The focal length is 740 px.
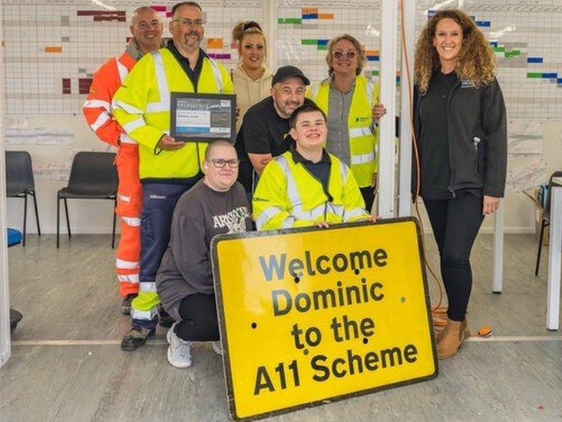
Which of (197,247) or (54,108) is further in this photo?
(54,108)

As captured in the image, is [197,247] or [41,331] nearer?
[197,247]

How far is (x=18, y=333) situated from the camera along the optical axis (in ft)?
12.1

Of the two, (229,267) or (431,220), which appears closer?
(229,267)

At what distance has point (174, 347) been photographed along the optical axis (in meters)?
3.25

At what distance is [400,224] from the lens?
316 cm

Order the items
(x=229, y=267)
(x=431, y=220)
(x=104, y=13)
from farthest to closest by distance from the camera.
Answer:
(x=104, y=13)
(x=431, y=220)
(x=229, y=267)

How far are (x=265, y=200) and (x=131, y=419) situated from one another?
1023 mm

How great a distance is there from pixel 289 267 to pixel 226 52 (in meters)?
3.83

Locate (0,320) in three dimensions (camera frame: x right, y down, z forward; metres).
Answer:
(-1.22, 0.47, 3.21)

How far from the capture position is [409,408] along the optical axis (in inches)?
110

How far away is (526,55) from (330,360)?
15.0 ft

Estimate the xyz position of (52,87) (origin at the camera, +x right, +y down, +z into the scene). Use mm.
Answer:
(-1993, -1078, 6449)

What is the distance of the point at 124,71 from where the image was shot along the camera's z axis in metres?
3.80

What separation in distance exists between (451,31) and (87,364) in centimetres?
217

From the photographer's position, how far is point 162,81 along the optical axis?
3.42 metres

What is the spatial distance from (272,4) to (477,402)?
4085 millimetres

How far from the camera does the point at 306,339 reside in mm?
2844

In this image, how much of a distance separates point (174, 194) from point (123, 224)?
473 millimetres

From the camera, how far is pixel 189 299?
9.99ft

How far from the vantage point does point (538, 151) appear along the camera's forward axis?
668cm

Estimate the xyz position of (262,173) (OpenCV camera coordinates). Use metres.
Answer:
(-0.08, -0.16, 3.18)

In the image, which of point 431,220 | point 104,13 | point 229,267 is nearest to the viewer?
point 229,267
